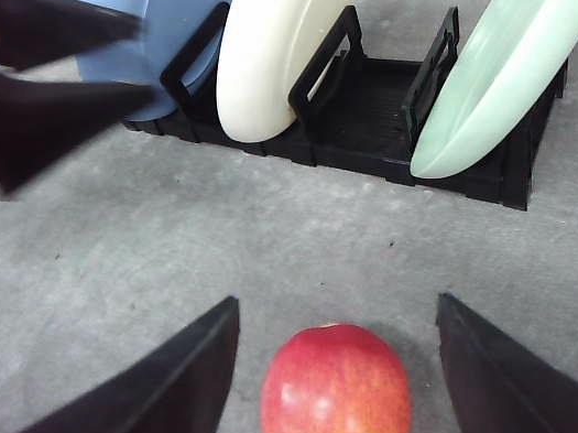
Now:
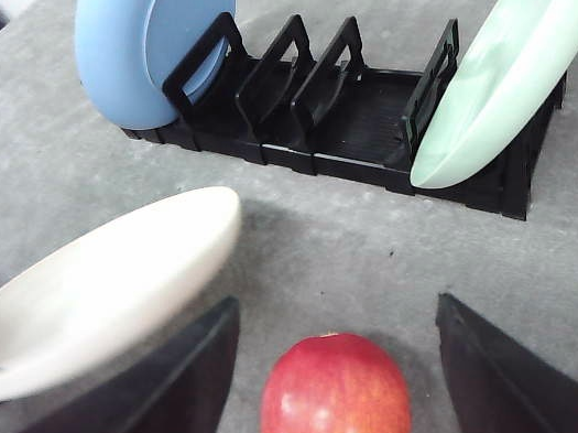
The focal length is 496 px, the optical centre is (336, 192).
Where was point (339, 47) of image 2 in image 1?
[338, 37]
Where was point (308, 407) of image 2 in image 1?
[308, 397]
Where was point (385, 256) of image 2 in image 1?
[385, 247]
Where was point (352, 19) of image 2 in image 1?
[352, 8]
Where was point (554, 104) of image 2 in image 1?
[554, 93]
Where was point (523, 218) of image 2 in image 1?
[524, 208]
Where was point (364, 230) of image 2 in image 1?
[364, 221]
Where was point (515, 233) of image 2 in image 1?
[516, 223]
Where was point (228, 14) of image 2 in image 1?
[226, 4]
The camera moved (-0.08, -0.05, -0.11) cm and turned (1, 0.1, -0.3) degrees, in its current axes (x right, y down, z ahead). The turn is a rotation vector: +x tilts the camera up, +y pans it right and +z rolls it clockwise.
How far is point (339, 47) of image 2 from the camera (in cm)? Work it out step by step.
Match in image 1: (338, 37)
Lens distortion: small
Corrected for the turn = (338, 37) rotated by (-1, -0.1, 0.3) degrees = (338, 46)
Disparity in x = 338 - 339 = -1 px, too small to triangulate
Estimated depth ≈ 39.8 cm
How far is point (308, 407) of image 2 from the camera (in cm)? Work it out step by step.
Match in image 1: (308, 397)
Lens distortion: small
Corrected for the turn = (308, 397) rotated by (-1, -0.1, 0.3) degrees = (306, 407)
Disparity in x = 306 - 308 = -2 px, too small to triangulate
Estimated depth ≈ 23.2 cm
